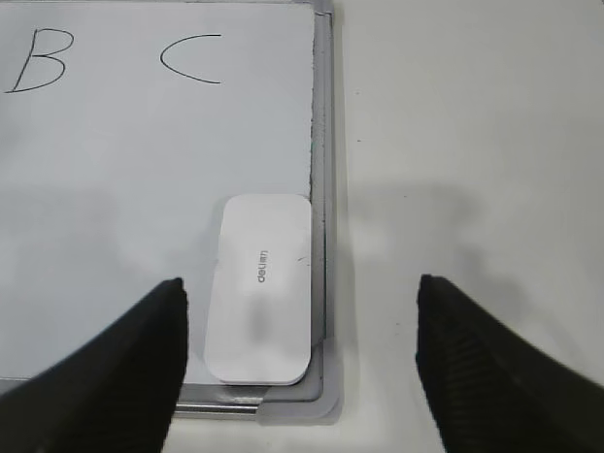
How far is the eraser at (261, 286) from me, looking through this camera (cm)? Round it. 30 centimetres
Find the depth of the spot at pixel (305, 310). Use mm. 288 millimetres
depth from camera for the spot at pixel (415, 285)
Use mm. 336 millimetres
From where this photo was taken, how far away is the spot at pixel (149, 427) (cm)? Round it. 10 centimetres
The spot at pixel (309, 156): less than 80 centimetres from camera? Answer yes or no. yes
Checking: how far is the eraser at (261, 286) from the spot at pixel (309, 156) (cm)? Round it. 14 centimetres
